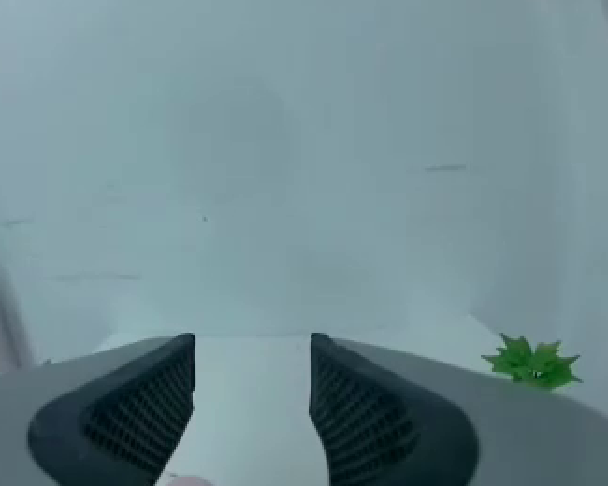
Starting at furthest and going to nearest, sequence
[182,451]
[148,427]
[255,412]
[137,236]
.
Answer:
[137,236], [255,412], [182,451], [148,427]

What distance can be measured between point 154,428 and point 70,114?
2.271ft

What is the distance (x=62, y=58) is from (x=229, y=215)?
56.4 centimetres

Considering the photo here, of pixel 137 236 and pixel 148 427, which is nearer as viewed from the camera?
pixel 148 427

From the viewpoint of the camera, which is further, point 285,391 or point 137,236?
point 137,236

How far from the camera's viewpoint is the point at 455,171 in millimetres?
505

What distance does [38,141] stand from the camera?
463 millimetres

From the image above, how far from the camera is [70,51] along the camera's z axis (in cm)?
42.1

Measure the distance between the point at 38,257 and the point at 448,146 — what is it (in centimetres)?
95.5

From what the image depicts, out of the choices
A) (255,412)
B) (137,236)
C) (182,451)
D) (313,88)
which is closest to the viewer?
(182,451)

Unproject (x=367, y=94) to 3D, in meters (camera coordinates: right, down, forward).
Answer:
(0.123, -0.266, 0.473)

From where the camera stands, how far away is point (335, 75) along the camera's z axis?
46.4 centimetres

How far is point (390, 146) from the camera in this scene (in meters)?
0.493

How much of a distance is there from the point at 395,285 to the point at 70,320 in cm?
75.5

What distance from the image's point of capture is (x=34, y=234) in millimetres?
511

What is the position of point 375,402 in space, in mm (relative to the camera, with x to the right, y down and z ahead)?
(23, 49, 84)

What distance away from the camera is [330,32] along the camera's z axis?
0.445 m

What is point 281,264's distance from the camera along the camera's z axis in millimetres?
534

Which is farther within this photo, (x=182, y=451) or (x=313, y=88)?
(x=313, y=88)

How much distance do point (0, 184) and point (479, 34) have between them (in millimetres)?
1201

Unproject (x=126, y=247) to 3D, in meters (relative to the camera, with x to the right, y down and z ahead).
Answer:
(-0.368, 0.019, 0.521)

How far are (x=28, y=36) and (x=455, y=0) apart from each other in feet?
3.403

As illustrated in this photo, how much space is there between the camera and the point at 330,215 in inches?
20.35
